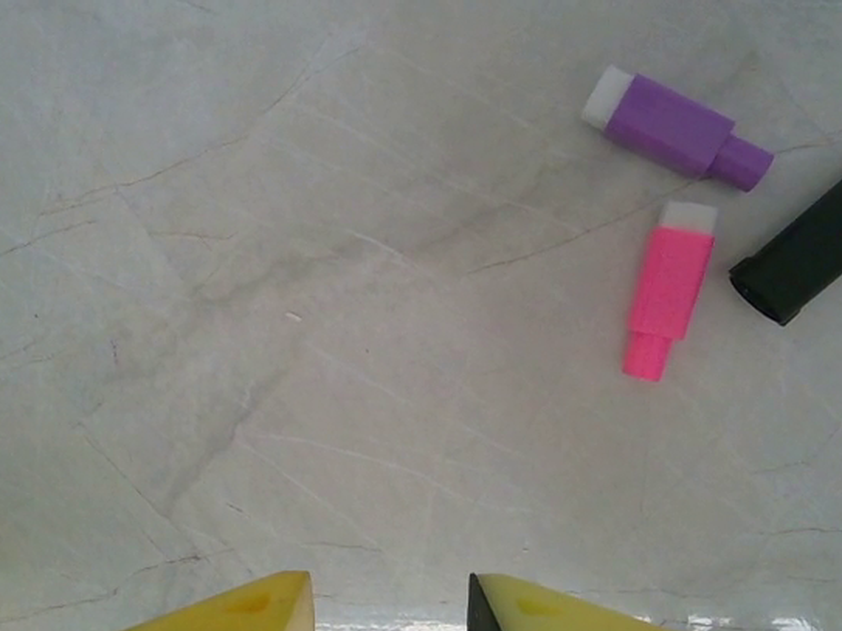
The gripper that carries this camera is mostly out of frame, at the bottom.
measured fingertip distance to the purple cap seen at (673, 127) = 117mm
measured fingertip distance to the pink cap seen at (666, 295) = 94mm
